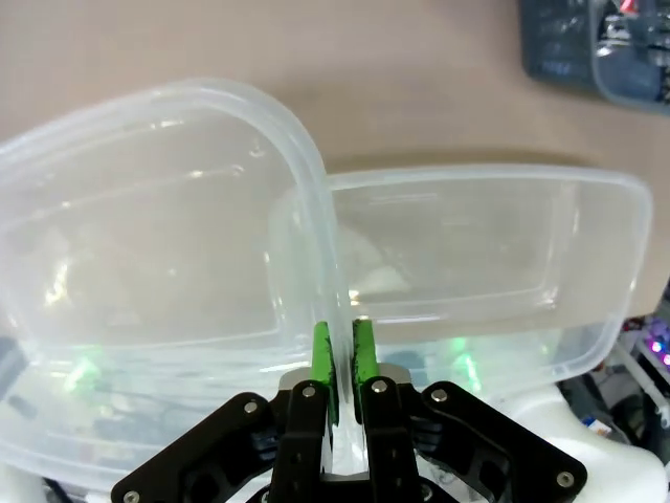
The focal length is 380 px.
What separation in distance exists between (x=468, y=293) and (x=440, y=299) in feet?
0.105

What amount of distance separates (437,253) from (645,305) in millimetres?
354

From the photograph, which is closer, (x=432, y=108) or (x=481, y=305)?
(x=432, y=108)

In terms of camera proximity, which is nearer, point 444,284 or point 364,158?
point 364,158

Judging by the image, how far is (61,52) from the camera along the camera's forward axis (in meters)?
0.266

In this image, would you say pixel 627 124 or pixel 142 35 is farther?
pixel 627 124

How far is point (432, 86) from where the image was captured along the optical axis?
30.1cm

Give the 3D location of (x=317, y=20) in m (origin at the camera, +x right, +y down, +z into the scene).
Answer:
(-0.015, -0.200, 0.275)

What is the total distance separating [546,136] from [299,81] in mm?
240

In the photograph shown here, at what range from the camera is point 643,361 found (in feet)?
4.989

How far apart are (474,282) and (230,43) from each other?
33.3cm

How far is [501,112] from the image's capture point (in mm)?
310

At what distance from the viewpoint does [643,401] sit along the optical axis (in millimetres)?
1699

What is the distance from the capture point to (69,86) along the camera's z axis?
28.3 centimetres

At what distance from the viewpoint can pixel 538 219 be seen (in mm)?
355

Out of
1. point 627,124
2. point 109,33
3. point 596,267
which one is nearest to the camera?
point 109,33

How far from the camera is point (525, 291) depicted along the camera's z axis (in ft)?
1.287

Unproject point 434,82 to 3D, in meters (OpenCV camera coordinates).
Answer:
(0.087, -0.154, 0.299)

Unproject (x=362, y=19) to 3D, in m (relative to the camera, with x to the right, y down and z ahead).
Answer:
(0.023, -0.201, 0.275)

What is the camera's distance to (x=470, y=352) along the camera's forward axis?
0.413 m

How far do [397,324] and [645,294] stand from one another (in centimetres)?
36.8

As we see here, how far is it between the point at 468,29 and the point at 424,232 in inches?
7.72

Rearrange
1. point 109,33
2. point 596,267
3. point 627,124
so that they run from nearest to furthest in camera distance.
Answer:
point 109,33 → point 627,124 → point 596,267
